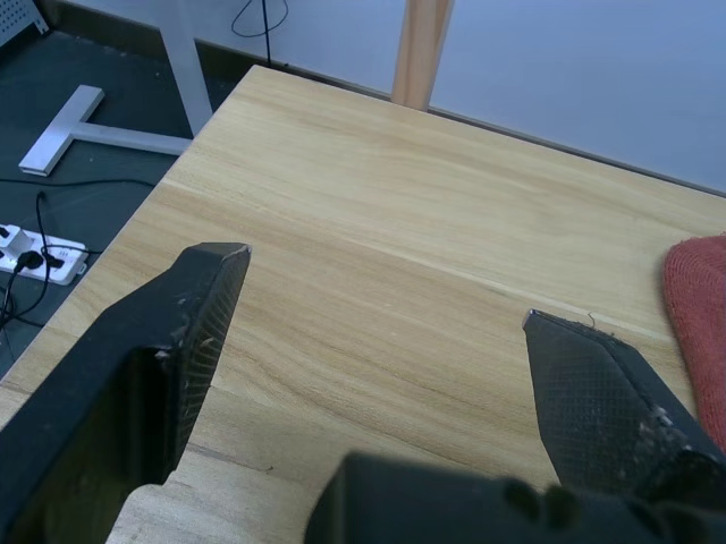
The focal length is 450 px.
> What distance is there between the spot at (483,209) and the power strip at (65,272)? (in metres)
1.120m
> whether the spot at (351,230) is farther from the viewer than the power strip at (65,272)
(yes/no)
no
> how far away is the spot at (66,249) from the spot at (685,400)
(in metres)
1.261m
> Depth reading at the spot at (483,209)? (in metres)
0.240m
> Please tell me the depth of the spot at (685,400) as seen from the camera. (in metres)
0.174m
